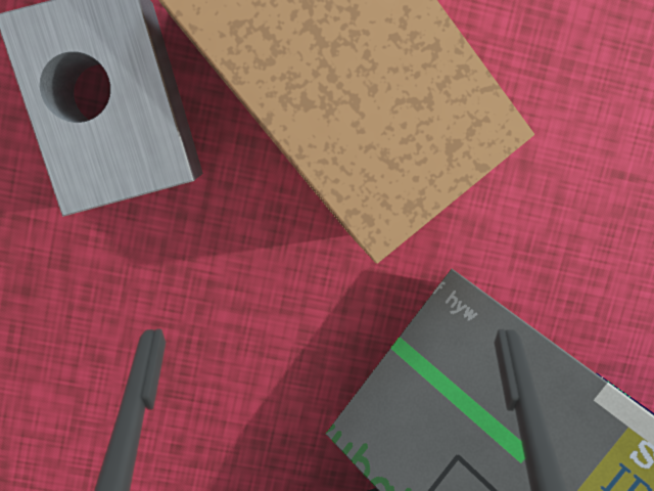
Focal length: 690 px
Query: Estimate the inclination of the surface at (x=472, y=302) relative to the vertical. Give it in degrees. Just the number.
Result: 45
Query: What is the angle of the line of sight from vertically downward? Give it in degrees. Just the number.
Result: 11
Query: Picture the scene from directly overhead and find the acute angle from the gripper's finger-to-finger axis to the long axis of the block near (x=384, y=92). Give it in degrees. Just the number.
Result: 51
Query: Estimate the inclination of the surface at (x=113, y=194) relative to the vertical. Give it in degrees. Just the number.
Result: 89
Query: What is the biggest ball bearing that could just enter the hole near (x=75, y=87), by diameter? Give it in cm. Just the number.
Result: 2.1
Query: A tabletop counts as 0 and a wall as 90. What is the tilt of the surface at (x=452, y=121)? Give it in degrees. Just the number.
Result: 0
